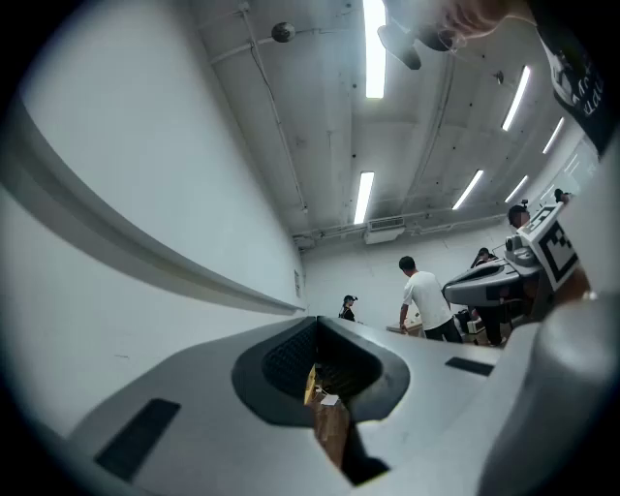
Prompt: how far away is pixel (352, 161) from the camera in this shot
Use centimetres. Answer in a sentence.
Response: From the lens, pixel (352, 161) is about 227 cm away.

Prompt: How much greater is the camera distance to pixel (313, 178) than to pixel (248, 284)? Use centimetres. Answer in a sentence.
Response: The offset in depth of pixel (313, 178) relative to pixel (248, 284) is 124 cm.

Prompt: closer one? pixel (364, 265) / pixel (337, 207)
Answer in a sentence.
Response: Between pixel (364, 265) and pixel (337, 207), the one that comes first in depth is pixel (337, 207).

